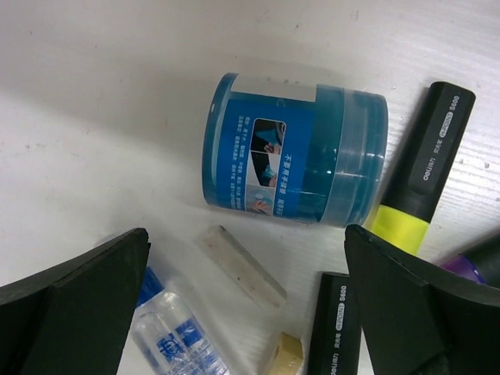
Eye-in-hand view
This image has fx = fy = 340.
If the gripper shifted slightly left, as seen from its camera, would its distance to the bottle at (x=171, y=338) become smaller or larger? -> smaller
Would tapping the bottle at (x=171, y=338) from the left move it closer to the middle of the image? -> yes
